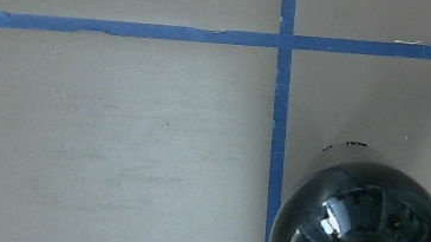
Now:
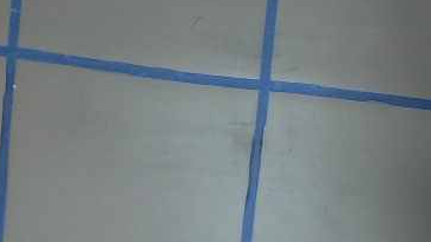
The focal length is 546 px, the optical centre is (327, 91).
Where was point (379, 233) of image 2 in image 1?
[113, 207]
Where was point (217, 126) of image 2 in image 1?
out of view
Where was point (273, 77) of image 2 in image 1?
out of view
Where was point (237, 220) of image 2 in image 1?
out of view
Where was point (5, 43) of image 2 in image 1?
out of view
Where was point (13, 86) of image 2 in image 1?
out of view
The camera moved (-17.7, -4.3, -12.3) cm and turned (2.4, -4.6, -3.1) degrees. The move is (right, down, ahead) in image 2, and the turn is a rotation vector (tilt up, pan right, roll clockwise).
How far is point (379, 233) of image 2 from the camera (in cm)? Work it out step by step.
In image 1: (113, 207)
Lens distortion: small
Corrected for the turn = (113, 207) rotated by (-2.4, 4.6, 3.1) degrees = (154, 217)
Shift in x = 154 − 379 = -225 px
Pixels from centre = 154 − 327 = -173 px
Depth = (focal length × move right − pixels from centre × move ahead) ÷ shift = (546 × (-17.7) − (-173) × (-12.3)) ÷ (-225) = (-9664.2 − 2127.9) ÷ (-225) = -11792.1 ÷ (-225) = 52.4 cm
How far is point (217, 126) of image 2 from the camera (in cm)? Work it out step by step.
In image 1: out of view, so can't triangulate
Depth by eye ≈ 51.9 cm
